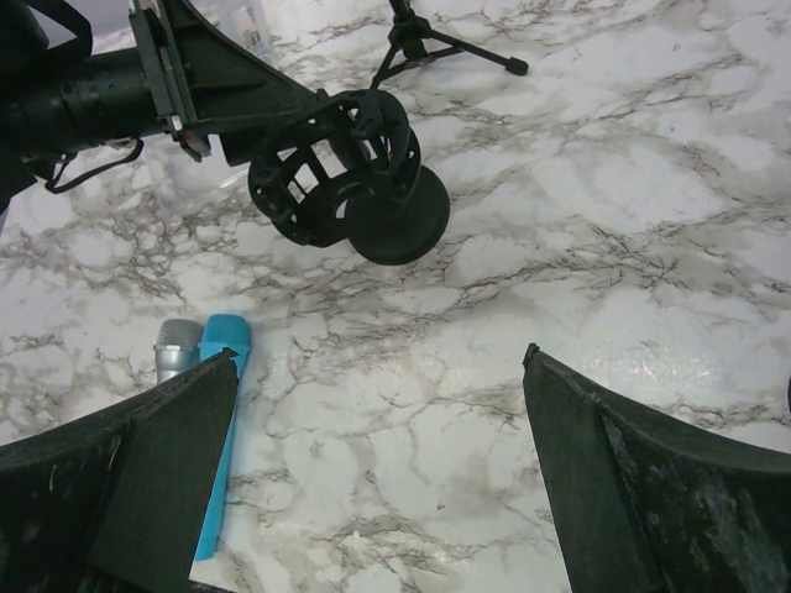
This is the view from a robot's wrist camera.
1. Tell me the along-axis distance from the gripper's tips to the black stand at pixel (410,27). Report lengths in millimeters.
422
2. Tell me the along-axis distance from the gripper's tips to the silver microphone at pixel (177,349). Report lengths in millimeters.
202
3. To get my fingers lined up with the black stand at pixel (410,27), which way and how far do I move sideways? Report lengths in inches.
right: 0.8
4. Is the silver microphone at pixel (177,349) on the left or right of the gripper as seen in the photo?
left
